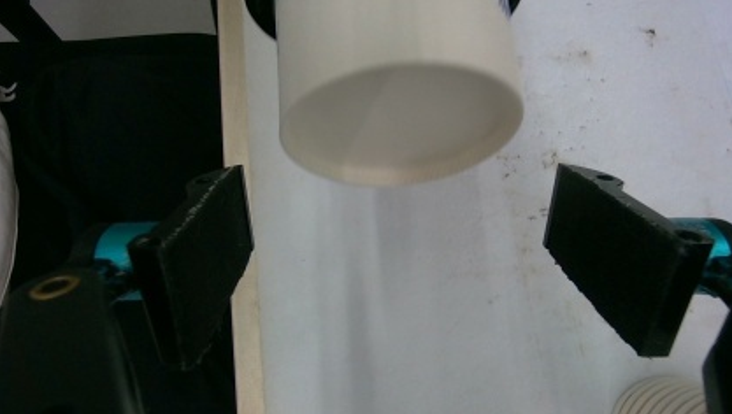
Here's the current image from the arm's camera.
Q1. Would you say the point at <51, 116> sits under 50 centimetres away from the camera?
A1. yes

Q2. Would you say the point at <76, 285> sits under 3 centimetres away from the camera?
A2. no

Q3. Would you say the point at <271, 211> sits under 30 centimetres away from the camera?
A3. yes

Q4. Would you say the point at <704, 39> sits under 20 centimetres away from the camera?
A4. no

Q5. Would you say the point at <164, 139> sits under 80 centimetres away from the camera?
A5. yes

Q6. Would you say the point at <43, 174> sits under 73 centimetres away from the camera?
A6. yes

